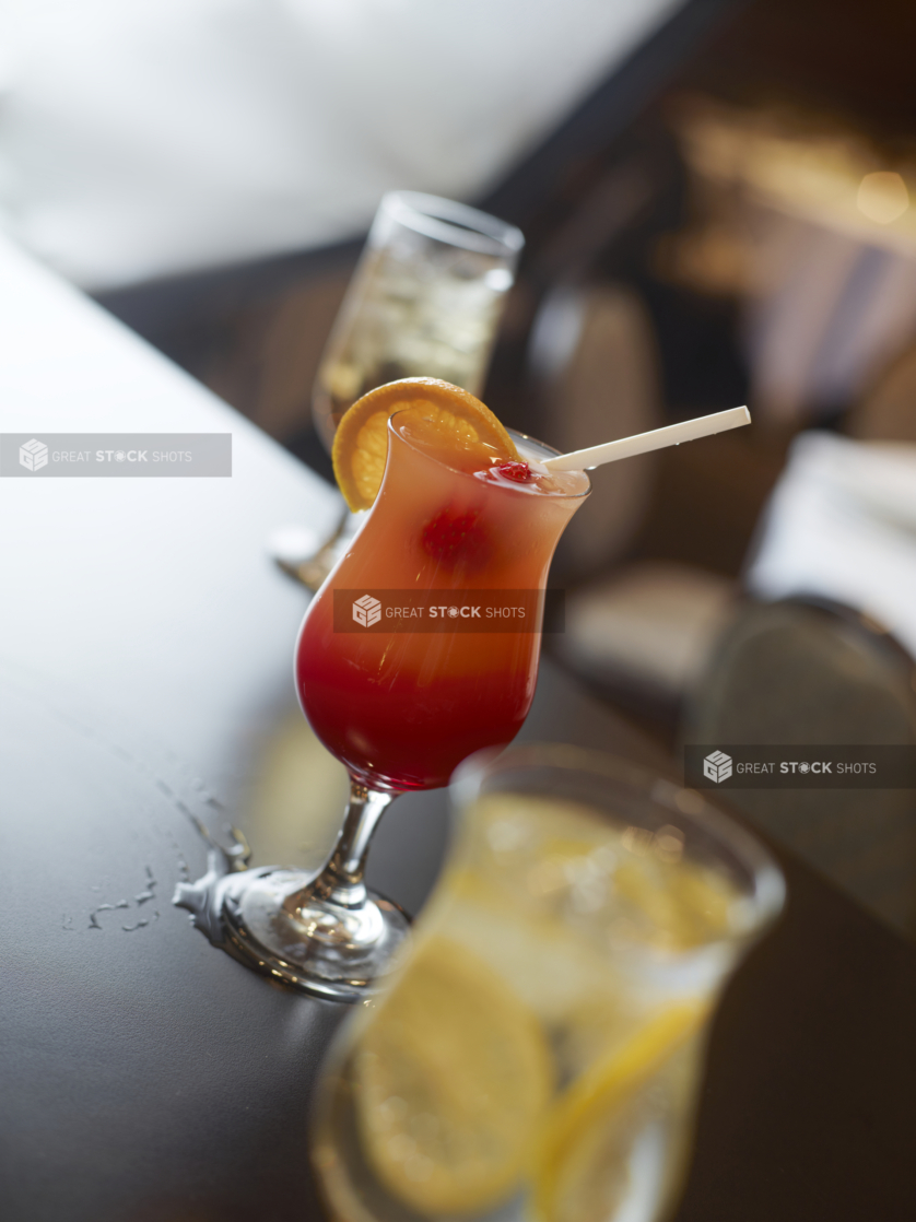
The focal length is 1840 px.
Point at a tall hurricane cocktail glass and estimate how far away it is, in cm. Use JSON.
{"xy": [406, 684], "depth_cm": 58.8}
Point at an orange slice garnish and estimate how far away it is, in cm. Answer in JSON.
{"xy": [433, 410], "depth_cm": 60.0}
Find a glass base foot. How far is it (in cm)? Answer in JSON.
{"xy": [309, 932], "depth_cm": 60.2}
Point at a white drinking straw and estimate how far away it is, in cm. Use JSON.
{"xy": [652, 442], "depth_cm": 58.4}
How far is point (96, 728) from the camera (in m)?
0.670
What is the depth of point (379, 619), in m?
0.588
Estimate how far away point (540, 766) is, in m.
0.465
